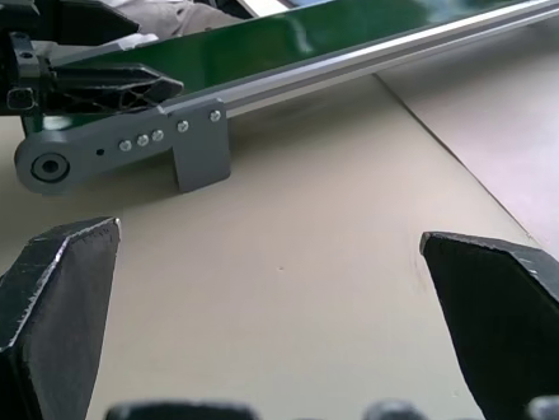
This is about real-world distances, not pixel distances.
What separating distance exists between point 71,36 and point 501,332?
1.041 feet

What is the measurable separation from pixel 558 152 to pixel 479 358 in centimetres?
36.2

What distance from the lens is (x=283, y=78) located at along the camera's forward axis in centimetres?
30.6

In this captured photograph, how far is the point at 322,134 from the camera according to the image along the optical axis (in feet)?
1.349

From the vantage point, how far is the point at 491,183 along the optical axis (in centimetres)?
36.9

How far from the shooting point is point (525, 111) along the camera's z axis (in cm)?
43.5

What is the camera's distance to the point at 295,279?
0.301m

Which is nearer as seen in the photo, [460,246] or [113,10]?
[460,246]

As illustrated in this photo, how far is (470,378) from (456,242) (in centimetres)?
2.4

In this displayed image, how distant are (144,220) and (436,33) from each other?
232mm

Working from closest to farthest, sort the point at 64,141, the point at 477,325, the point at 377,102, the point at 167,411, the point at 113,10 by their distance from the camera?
the point at 167,411, the point at 477,325, the point at 64,141, the point at 113,10, the point at 377,102

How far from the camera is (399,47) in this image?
0.338 meters

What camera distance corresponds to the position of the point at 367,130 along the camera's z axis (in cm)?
41.6

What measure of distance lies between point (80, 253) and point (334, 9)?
0.311 m

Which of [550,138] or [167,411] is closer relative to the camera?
[167,411]

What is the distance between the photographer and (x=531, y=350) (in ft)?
0.240

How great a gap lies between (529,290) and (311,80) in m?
0.261

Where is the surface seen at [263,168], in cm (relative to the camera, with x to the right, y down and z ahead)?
(-1.1, -3.1, 37.5)

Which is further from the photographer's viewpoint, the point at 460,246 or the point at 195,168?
the point at 195,168

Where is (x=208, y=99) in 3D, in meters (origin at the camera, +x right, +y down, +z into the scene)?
(-0.040, -0.063, 0.288)

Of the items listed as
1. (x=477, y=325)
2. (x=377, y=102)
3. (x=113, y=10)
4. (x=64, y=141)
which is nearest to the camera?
(x=477, y=325)

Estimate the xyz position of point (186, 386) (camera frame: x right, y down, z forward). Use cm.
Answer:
(-4.6, 8.7, 24.7)

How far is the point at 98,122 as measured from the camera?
25.4 cm
